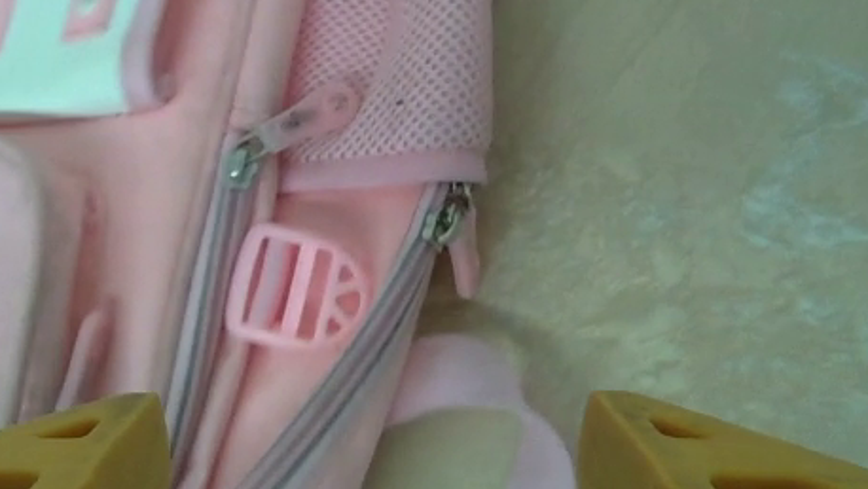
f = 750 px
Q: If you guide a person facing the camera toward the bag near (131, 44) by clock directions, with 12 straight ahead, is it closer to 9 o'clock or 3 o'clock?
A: 3 o'clock
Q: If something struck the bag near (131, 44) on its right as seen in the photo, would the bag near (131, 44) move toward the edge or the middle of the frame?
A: the edge
